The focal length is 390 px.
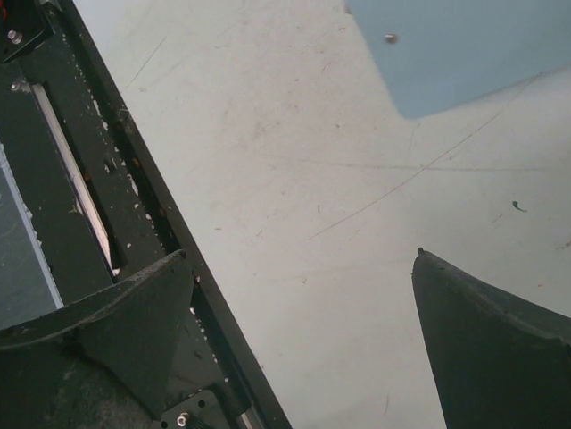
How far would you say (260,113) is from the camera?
362mm

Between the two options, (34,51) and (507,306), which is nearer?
(507,306)

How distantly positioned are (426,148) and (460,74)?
0.071 metres

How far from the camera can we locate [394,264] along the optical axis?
31.3 centimetres

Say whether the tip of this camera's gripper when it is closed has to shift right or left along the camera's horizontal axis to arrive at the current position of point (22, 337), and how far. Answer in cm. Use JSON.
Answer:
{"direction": "left", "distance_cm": 5.4}

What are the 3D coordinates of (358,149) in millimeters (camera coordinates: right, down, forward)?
(64, -56, 333)

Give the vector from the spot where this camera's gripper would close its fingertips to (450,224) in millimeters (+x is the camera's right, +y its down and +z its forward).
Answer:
(128, -9, 156)

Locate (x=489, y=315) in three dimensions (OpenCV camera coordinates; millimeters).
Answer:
(46, 23, 84)

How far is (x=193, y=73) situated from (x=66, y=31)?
171 millimetres

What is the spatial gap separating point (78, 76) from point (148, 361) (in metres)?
0.410

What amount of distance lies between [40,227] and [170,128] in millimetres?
169

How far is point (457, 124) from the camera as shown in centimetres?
31.4

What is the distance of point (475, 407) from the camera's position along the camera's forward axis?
9.2 centimetres

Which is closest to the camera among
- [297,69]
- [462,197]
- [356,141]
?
[462,197]

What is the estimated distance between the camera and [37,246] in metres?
0.402

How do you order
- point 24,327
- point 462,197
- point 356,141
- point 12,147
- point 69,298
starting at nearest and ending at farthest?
point 24,327, point 462,197, point 356,141, point 69,298, point 12,147

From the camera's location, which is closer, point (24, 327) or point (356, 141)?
point (24, 327)

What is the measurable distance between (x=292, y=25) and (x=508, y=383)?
362mm

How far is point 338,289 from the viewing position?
1.059ft

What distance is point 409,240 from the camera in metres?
0.312

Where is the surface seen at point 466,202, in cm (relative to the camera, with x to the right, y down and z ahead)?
(14.7, -1.0, 30.4)

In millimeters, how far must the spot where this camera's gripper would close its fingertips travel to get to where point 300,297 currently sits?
189

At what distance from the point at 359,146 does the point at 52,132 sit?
32.4cm

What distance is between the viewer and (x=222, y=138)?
369 millimetres

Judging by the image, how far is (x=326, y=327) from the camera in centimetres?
32.2

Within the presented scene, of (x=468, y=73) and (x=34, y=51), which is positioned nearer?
(x=468, y=73)

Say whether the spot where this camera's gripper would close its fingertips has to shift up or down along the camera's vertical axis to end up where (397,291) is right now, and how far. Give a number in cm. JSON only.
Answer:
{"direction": "down", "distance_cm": 4.6}
